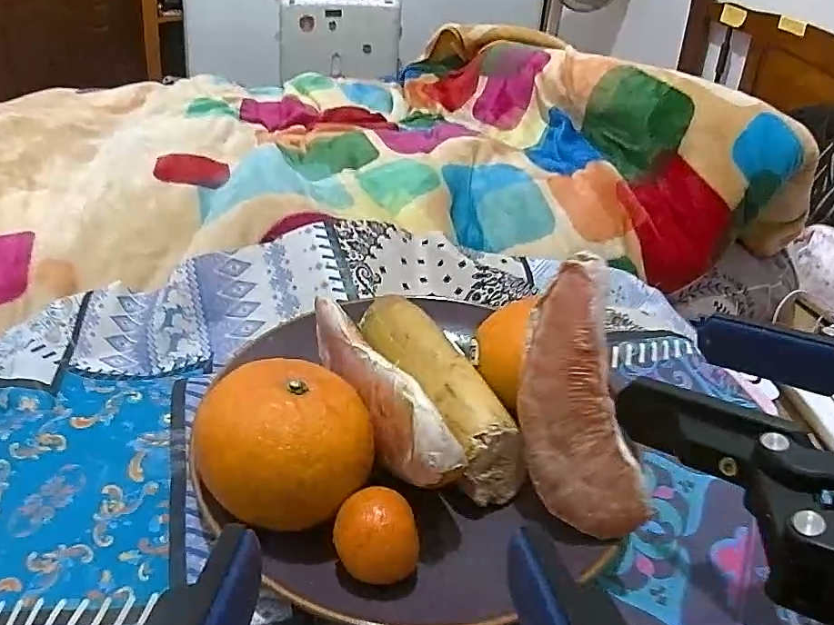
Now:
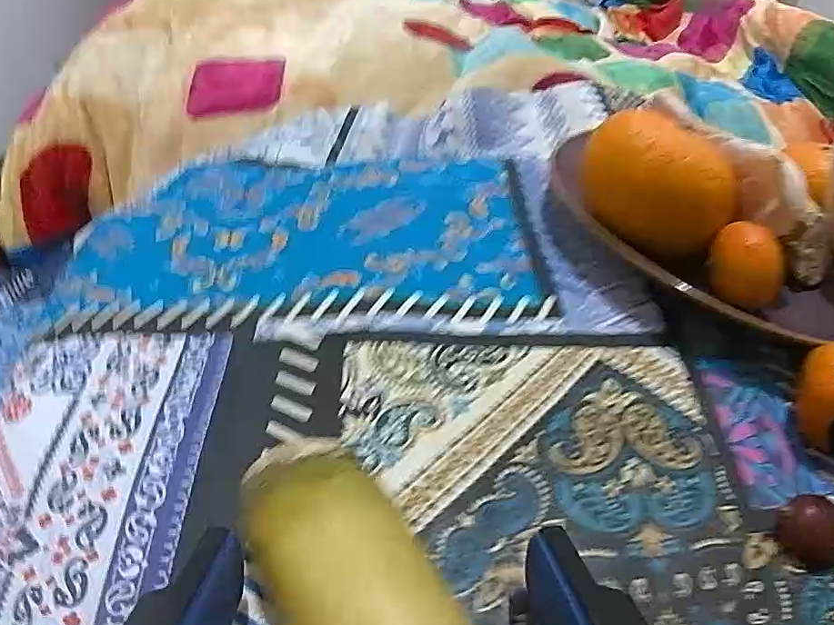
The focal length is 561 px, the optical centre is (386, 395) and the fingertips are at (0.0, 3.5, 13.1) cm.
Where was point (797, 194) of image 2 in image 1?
[430, 449]
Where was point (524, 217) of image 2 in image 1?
[180, 470]
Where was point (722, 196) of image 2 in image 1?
[349, 457]
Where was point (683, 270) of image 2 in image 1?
[311, 543]
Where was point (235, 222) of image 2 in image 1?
out of view
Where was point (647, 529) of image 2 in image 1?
out of view
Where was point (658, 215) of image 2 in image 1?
[262, 506]
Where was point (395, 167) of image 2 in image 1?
[69, 421]
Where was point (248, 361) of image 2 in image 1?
out of view
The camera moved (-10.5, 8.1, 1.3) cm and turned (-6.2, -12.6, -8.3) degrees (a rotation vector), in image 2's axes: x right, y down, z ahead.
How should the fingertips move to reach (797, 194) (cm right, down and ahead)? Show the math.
Same point in image 1: (430, 449)
Lens distortion: too large to triangulate
Depth by eye ≈ 16.4 cm
Right of the camera ≈ 16.0 cm
Down from the camera ≈ -7.8 cm
From the fingertips = (right, down, depth) − fingertips = (16.0, -7.8, 16.4) − (0.0, 3.5, 13.1) = (16.0, -11.3, 3.3) cm
Between the fingers? no
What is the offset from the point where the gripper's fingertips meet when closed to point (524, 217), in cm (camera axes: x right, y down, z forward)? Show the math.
Same point in image 1: (180, 470)
Lens distortion: too large to triangulate
Depth by eye ≈ 24.2 cm
Right of the camera ≈ 6.3 cm
Down from the camera ≈ -8.1 cm
From the fingertips = (right, down, depth) − fingertips = (6.3, -8.1, 24.2) − (0.0, 3.5, 13.1) = (6.3, -11.6, 11.1) cm
Between the fingers? no
